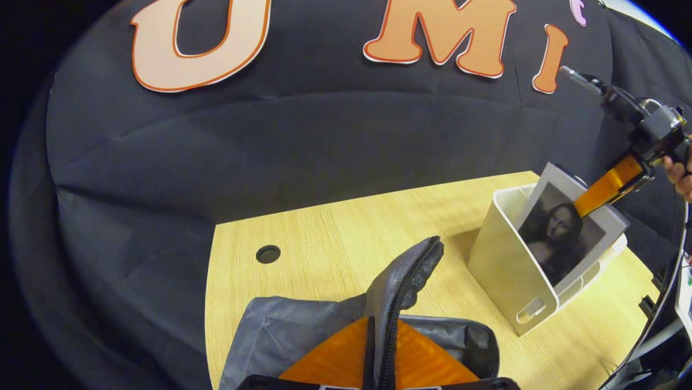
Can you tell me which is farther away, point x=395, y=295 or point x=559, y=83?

Point x=559, y=83

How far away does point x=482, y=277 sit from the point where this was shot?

About 16.7 inches

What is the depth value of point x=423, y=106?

About 20.7 inches

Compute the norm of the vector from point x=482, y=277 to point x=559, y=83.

About 31.2 inches

